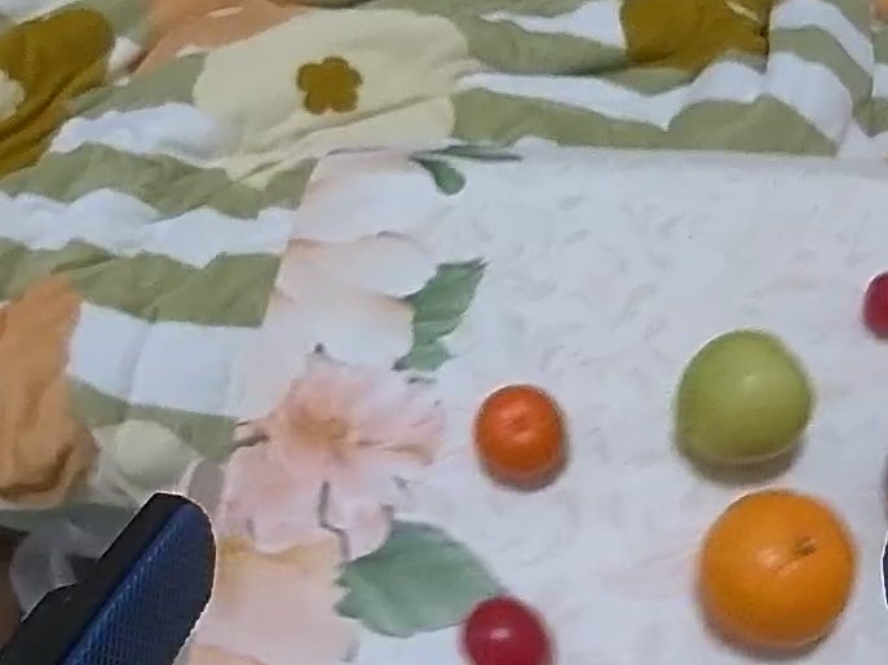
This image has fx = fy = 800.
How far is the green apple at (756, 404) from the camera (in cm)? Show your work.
Real size ≈ 5.5 cm
Endpoints: (673, 397), (812, 410)
Apparent size = √((812 - 673)² + (410 - 397)²) = 140 px
Distance from the camera = focal length · real size / apparent size = 800 · 5.5 / 140 = 31.4 cm
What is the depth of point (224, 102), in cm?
72.3
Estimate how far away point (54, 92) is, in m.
0.778
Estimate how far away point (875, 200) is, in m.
0.419
